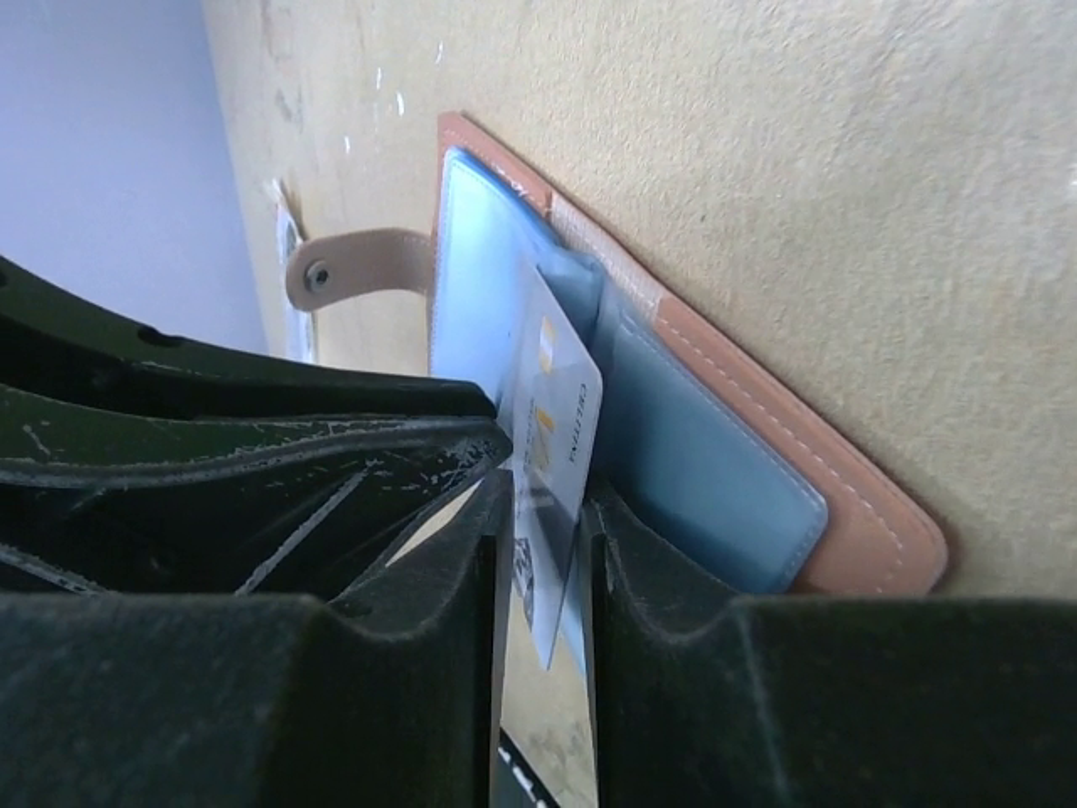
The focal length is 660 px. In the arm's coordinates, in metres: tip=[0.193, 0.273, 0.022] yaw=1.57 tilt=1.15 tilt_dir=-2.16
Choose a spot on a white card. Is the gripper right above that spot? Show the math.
White card: pixel (551, 404)
Where the gripper would land: (544, 483)
Offset right in the picture: about 0.005 m
Offset up in the picture: about 0.020 m
Picture right, in the arm's axes = (cos(yaw), sin(yaw)) = (cos(1.57), sin(1.57)) = (0.001, 1.000)
Picture up, in the arm's axes = (-sin(yaw), cos(yaw)) = (-1.000, 0.001)
Move = offset right * picture right + offset up * picture up = 0.005 * (0.001, 1.000) + 0.020 * (-1.000, 0.001) = (-0.020, 0.005) m
New position = tip + move = (0.193, 0.273) + (-0.020, 0.005) = (0.173, 0.278) m
Length of the move = sqrt((-0.020)^2 + 0.005^2) = 0.021 m
Lined up (within 0.02 m)? 0.021 >= 0.02, so no
